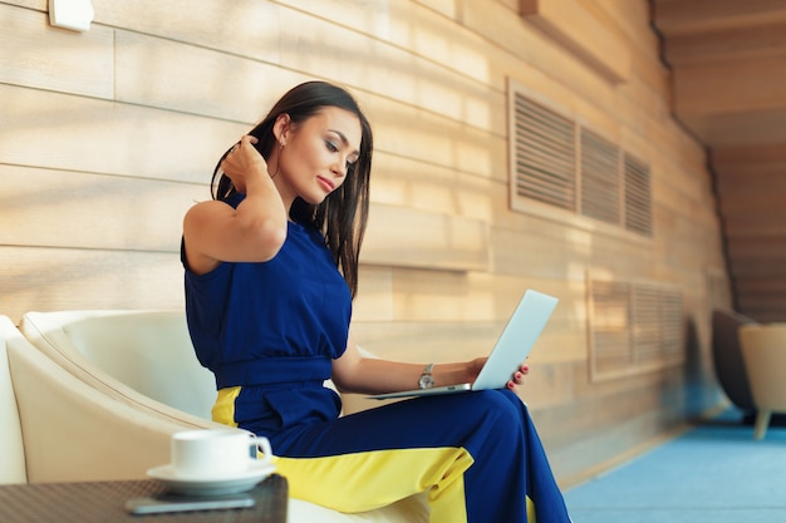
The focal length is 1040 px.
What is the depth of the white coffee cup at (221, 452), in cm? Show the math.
Endpoints: (171, 454), (271, 449)
True size ≈ 10.9 cm
Size in pixels = √((271 - 171)² + (454 - 449)²) = 100 px
Depth = focal length × true size / size in pixels = 1040 × 10.9 / 100 = 113.4 cm
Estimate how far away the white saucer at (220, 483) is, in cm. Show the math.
Endpoints: (147, 474), (274, 471)
True size ≈ 13.7 cm
Size in pixels = √((274 - 147)² + (474 - 471)²) = 127 px
Depth = focal length × true size / size in pixels = 1040 × 13.7 / 127 = 112.2 cm
